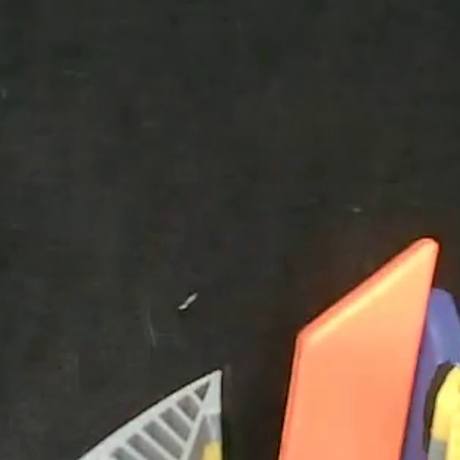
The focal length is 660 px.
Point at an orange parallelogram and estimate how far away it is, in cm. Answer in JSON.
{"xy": [358, 352], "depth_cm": 13.6}
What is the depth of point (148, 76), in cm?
13.7
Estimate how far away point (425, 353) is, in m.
0.138
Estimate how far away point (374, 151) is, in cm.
14.4
